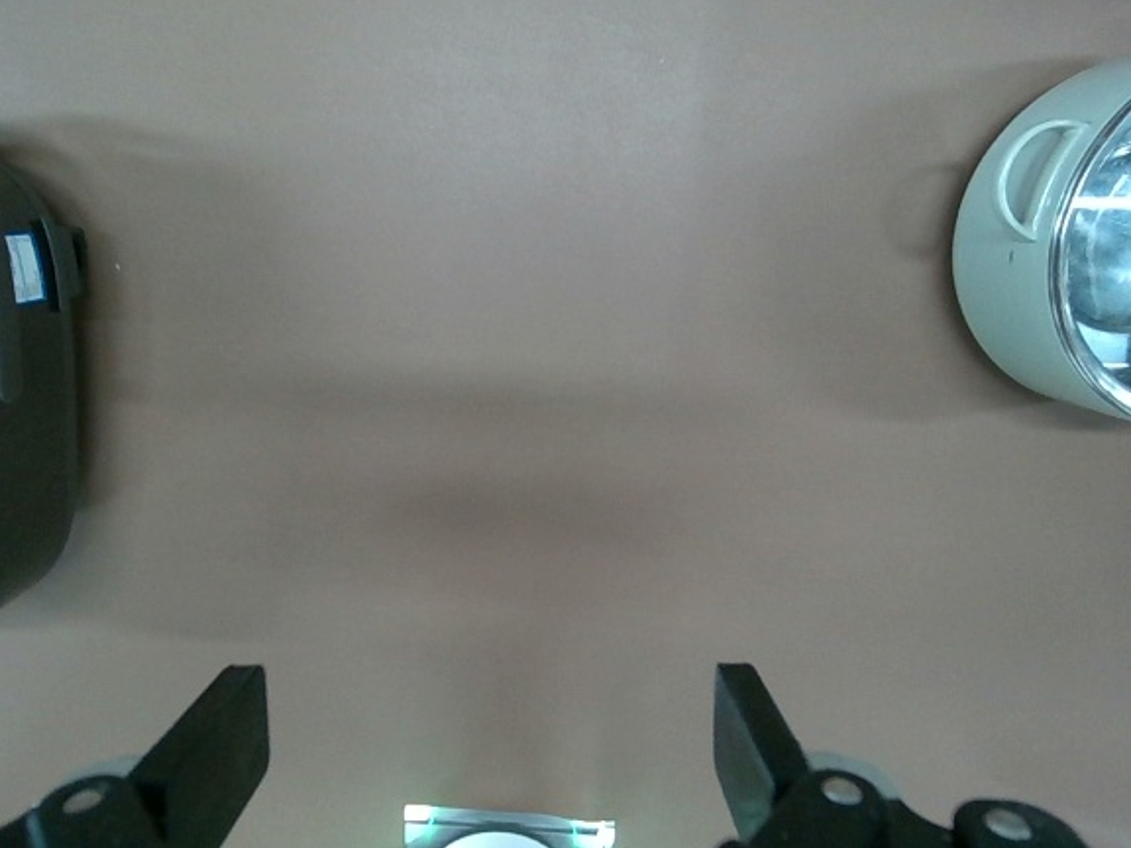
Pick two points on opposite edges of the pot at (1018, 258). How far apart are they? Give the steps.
Physical size ≈ 21.8 cm
Edges: (1056, 85), (1056, 399)
Size in pixels = 399 - 85 = 314 px
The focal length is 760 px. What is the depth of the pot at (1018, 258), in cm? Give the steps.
Depth = focal length · physical size / size in pixels = 760 · 21.8 / 314 = 52.8 cm
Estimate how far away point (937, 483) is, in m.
0.624
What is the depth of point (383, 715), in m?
0.674
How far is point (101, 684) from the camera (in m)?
0.669
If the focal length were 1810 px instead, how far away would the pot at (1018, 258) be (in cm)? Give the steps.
Depth = focal length · physical size / size in pixels = 1810 · 21.8 / 314 = 125.7 cm
